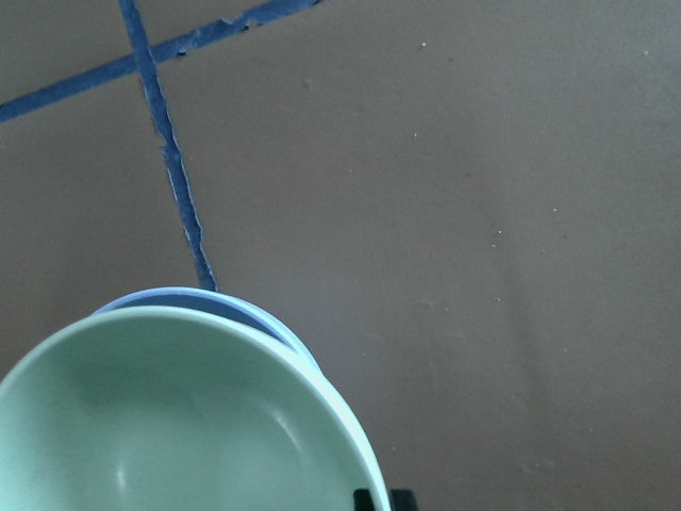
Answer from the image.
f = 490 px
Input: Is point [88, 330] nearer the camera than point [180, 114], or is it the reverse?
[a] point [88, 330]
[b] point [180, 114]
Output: a
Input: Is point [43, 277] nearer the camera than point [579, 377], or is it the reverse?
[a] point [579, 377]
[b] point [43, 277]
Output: a
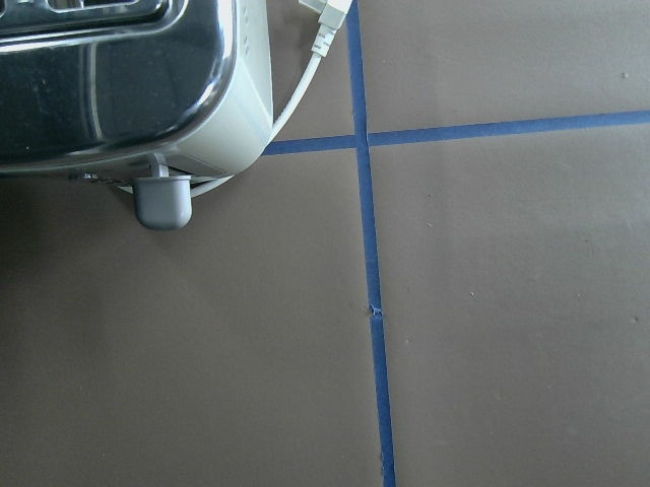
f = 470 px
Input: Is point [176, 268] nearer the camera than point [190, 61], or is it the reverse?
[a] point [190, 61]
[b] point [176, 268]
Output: a
